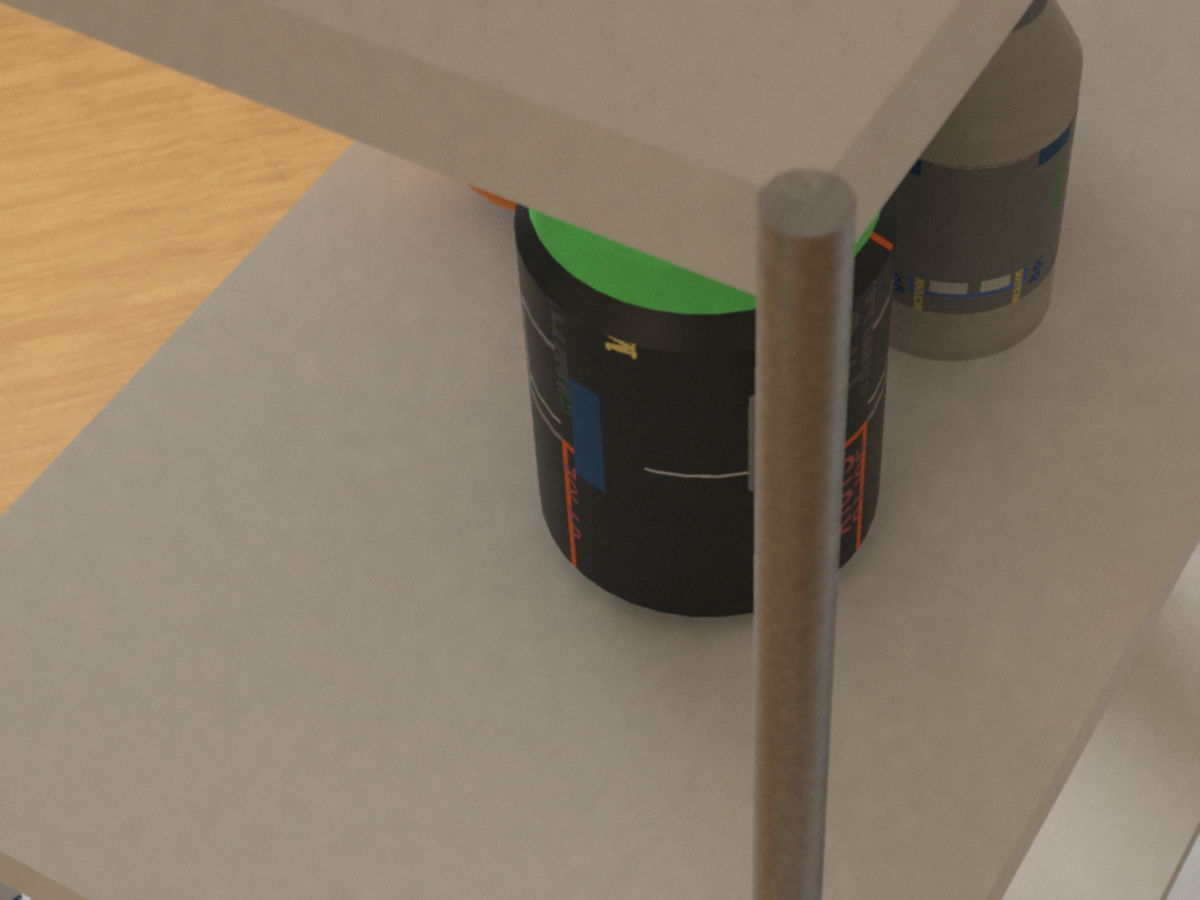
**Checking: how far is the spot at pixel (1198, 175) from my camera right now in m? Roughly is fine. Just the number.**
0.58

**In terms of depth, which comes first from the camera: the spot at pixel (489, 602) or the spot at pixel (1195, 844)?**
spot at pixel (489, 602)

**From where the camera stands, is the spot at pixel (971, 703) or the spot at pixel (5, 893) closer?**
spot at pixel (971, 703)

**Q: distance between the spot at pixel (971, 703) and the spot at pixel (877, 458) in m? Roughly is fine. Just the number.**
0.05

